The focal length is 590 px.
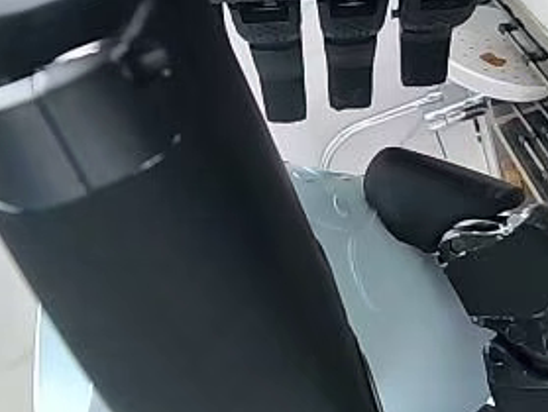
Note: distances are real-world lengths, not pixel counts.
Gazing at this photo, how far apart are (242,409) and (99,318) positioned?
0.022 metres

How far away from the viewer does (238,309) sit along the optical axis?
0.071 meters

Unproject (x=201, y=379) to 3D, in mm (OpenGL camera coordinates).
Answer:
(-9, -21, -74)

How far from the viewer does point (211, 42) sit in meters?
0.064

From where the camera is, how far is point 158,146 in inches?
2.41

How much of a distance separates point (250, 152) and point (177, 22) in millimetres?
17

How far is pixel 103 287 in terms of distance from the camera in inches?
2.64

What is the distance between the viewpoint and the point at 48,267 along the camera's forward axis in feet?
0.218

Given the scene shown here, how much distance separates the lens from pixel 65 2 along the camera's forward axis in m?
0.057

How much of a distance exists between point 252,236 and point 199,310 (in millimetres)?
11

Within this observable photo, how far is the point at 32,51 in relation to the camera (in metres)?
0.059

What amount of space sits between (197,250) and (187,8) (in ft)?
0.087

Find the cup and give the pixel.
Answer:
[374, 314]

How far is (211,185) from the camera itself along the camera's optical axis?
0.066 meters

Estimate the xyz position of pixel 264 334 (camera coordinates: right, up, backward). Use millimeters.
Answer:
(-1, -15, -74)
